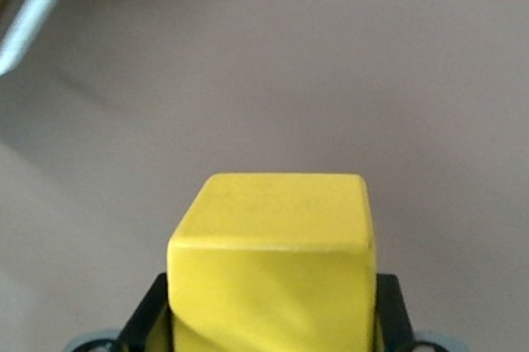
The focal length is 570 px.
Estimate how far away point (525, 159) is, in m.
0.488
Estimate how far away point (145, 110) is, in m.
0.512
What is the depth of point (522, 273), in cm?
51.5
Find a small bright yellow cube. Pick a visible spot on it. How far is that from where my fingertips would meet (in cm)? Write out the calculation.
Where the fingertips would meet: at (280, 306), depth ≈ 16.4 cm
Small bright yellow cube: at (272, 310), depth ≈ 13.6 cm
Forward = object depth − fingertip depth = 13.6 − 16.4 = -2.8 cm
Right of the fingertips ≈ 0.0 cm
Down from the fingertips ≈ -0.9 cm
Straight-line distance = √(forward² + right² + down²) = √((-2.8)² + 0.0² + (-0.9)²) = 2.9 cm
